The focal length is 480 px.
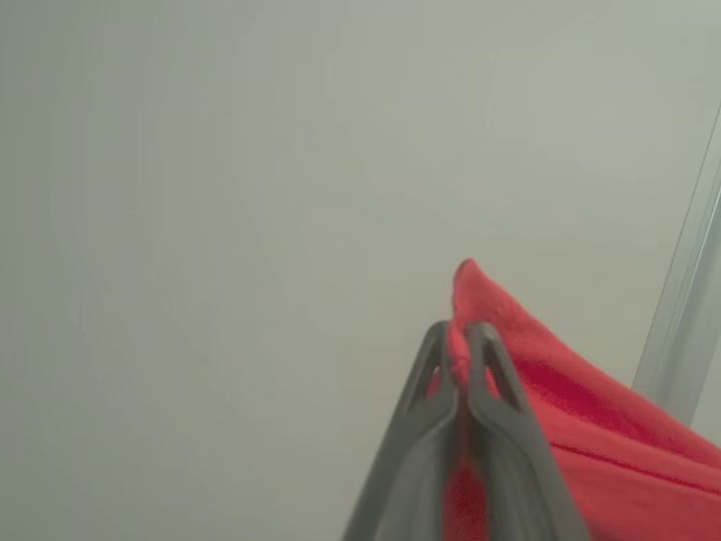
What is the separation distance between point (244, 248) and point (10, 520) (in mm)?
270

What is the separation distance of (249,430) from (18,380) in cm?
17.0

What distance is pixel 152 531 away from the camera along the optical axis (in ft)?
1.32

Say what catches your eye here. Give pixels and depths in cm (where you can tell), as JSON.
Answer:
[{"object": "pale wall", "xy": [132, 222], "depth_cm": 40.9}, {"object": "garment", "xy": [675, 518]}]

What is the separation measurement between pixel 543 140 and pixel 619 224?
0.10 metres

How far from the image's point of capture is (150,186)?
410 mm

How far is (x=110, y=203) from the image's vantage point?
1.345 ft

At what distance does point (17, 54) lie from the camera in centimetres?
41.4

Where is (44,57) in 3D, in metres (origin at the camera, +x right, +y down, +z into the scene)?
(-0.229, -0.156, 0.413)

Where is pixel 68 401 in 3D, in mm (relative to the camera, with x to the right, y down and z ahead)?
(-217, 100, 408)

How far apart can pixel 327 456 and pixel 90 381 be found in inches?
7.37

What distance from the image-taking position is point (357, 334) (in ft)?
1.33

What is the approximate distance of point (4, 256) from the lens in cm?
41.1

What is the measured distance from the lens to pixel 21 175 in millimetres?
411

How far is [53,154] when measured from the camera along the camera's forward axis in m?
0.41
